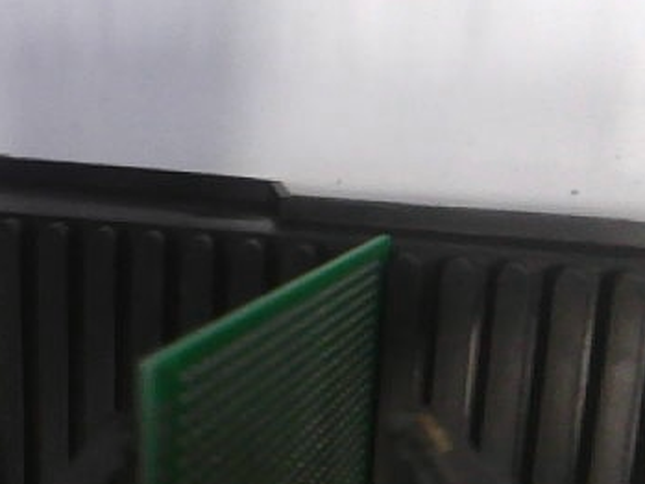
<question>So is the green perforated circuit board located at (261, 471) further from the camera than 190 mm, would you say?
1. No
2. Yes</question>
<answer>1. No</answer>
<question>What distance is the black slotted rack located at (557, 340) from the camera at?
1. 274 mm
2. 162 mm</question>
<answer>2. 162 mm</answer>
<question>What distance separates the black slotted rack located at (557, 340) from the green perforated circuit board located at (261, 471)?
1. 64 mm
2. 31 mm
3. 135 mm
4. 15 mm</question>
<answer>1. 64 mm</answer>
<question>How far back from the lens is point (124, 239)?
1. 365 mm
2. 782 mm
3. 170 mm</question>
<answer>3. 170 mm</answer>
